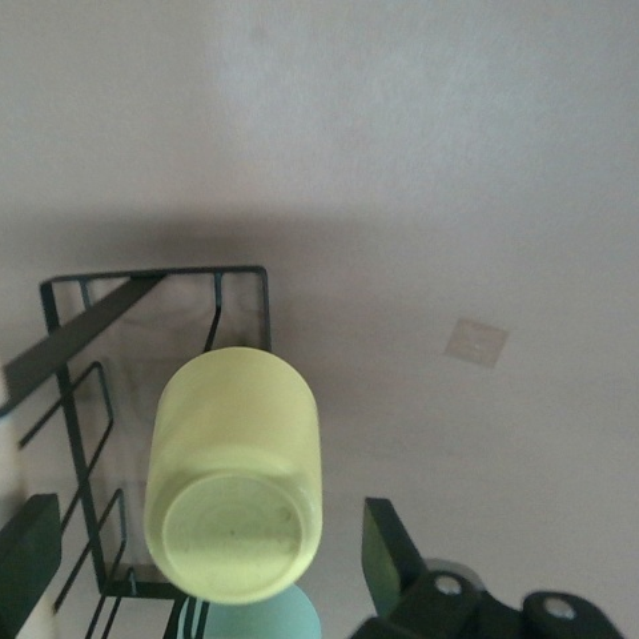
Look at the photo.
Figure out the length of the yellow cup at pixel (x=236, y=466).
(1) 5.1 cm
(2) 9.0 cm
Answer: 2
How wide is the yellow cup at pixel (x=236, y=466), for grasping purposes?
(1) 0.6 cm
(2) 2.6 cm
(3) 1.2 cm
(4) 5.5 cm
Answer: 4
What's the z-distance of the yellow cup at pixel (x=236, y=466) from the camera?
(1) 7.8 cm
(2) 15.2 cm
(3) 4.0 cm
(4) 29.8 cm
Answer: 2
